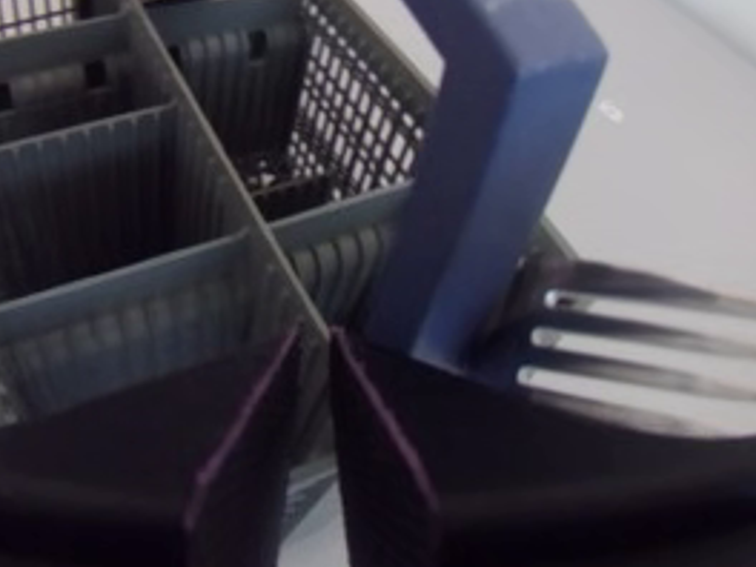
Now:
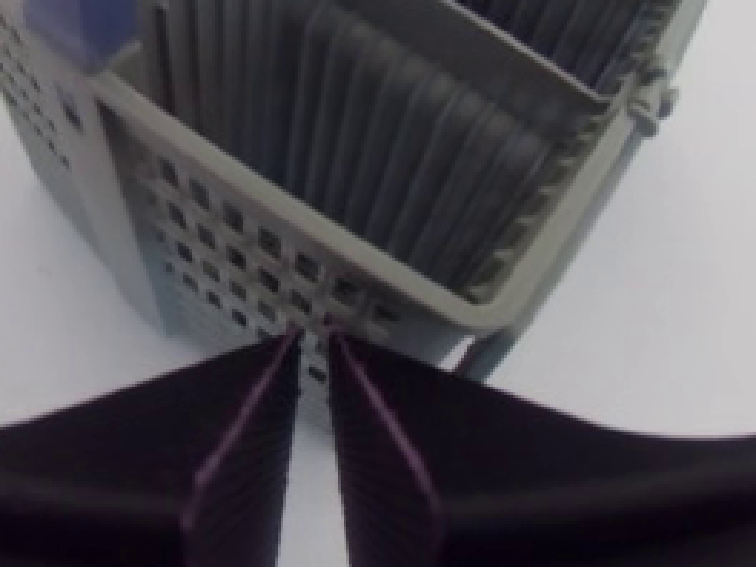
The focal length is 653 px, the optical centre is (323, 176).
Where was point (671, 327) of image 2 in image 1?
hidden
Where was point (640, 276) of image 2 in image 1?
hidden
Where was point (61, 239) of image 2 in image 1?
hidden
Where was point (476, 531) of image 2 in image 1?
on the gripper
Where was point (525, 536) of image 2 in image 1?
on the gripper
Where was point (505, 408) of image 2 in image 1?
on the gripper
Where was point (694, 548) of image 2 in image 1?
on the gripper
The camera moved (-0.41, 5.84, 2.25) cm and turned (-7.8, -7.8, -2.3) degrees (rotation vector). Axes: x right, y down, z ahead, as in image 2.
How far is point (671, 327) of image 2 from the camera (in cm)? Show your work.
In image 1: hidden, so can't triangulate
Depth by eye ~ 20.8 cm
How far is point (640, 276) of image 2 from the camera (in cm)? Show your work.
In image 1: hidden, so can't triangulate
Depth by eye ~ 21.9 cm
